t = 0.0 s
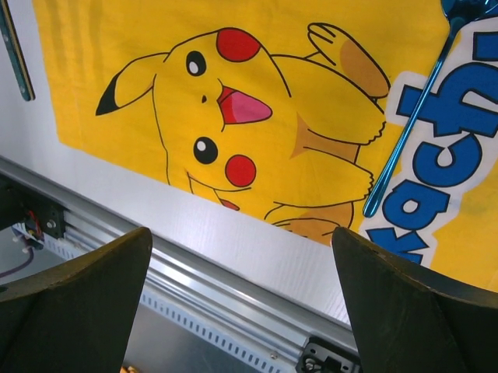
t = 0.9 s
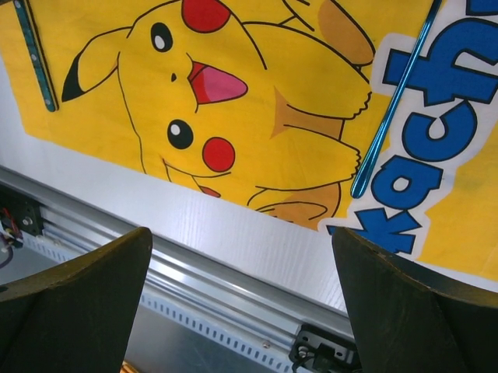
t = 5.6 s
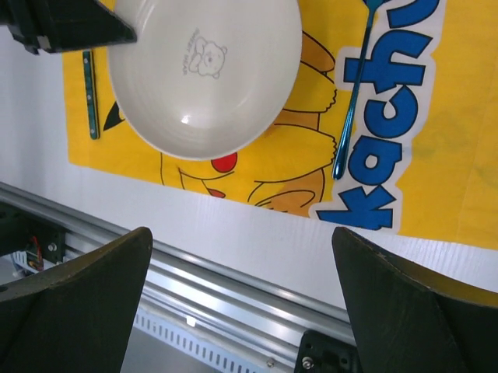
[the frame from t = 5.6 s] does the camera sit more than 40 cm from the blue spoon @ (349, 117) no
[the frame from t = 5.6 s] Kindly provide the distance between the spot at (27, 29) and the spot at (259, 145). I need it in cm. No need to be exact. around 22 cm
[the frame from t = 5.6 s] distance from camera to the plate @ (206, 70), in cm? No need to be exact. around 31 cm
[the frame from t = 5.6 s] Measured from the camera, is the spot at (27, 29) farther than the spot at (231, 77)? no
